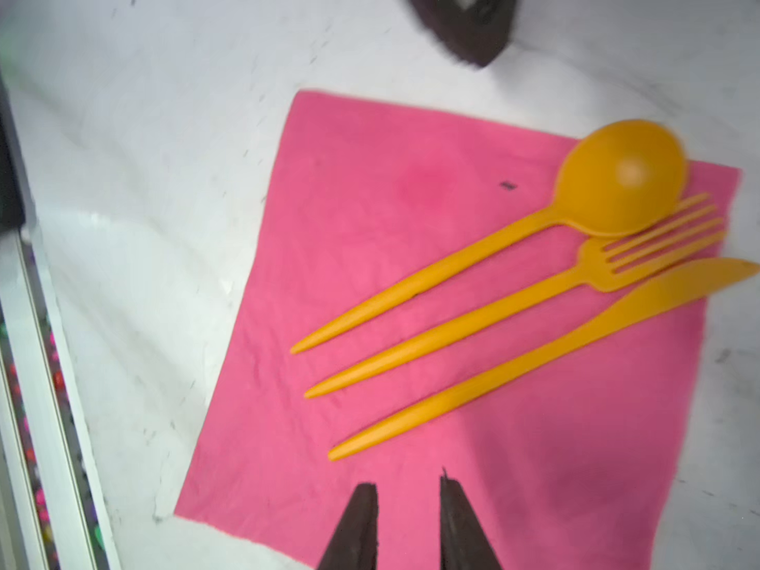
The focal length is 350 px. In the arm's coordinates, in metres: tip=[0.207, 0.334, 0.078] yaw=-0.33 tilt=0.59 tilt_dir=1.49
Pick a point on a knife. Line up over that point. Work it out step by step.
Knife: at (665, 295)
Spot straight below the gripper: (420, 437)
Gap right in the picture ≈ 0.099 m
Gap up in the picture ≈ 0.056 m
Picture right, in the arm's axes = (cos(yaw), sin(yaw)) = (cos(-0.33), sin(-0.33)) = (0.946, -0.324)
Picture up, in the arm's axes = (-sin(yaw), cos(yaw)) = (0.324, 0.946)
Move = gap right · picture right + gap up · picture up = 0.099 · (0.946, -0.324) + 0.056 · (0.324, 0.946) = (0.112, 0.021) m
Goal = tip + move = (0.207, 0.334) + (0.112, 0.021) = (0.319, 0.355) m
Distance to move = √(0.112² + 0.021²) = 0.114 m
Lined up to begin with (within 0.02 m)? 0.114 ≥ 0.02, so no
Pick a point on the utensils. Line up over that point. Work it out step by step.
Utensils: at (448, 335)
Spot straight below the gripper: (420, 437)
Gap right in the picture ≈ 0.013 m
Gap up in the picture ≈ 0.042 m
Picture right, in the arm's axes = (cos(yaw), sin(yaw)) = (cos(-0.33), sin(-0.33)) = (0.946, -0.324)
Picture up, in the arm's axes = (-sin(yaw), cos(yaw)) = (0.324, 0.946)
Move = gap right · picture right + gap up · picture up = 0.013 · (0.946, -0.324) + 0.042 · (0.324, 0.946) = (0.026, 0.036) m
Goal = tip + move = (0.207, 0.334) + (0.026, 0.036) = (0.233, 0.370) m
Distance to move = √(0.026² + 0.036²) = 0.044 m
Lined up to begin with (within 0.02 m)? 0.044 ≥ 0.02, so no
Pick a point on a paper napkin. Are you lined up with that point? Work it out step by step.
Paper napkin: at (368, 177)
Spot straight below the gripper: (420, 437)
Gap right in the picture ≈ -0.023 m
Gap up in the picture ≈ 0.111 m
Picture right, in the arm's axes = (cos(yaw), sin(yaw)) = (cos(-0.33), sin(-0.33)) = (0.946, -0.324)
Picture up, in the arm's axes = (-sin(yaw), cos(yaw)) = (0.324, 0.946)
Move = gap right · picture right + gap up · picture up = -0.023 · (0.946, -0.324) + 0.111 · (0.324, 0.946) = (0.014, 0.112) m
Goal = tip + move = (0.207, 0.334) + (0.014, 0.112) = (0.221, 0.446) m
Distance to move = √(0.014² + 0.112²) = 0.113 m
Lined up (within 0.02 m)? 0.113 ≥ 0.02, so no
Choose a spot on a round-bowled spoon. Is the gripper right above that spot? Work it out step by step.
Round-bowled spoon: at (615, 177)
Spot straight below the gripper: (420, 437)
Gap right in the picture ≈ 0.079 m
Gap up in the picture ≈ 0.099 m
Picture right, in the arm's axes = (cos(yaw), sin(yaw)) = (cos(-0.33), sin(-0.33)) = (0.946, -0.324)
Picture up, in the arm's axes = (-sin(yaw), cos(yaw)) = (0.324, 0.946)
Move = gap right · picture right + gap up · picture up = 0.079 · (0.946, -0.324) + 0.099 · (0.324, 0.946) = (0.107, 0.068) m
Goal = tip + move = (0.207, 0.334) + (0.107, 0.068) = (0.314, 0.402) m
Distance to move = √(0.107² + 0.068²) = 0.127 m
Lined up (within 0.02 m)? 0.127 ≥ 0.02, so no
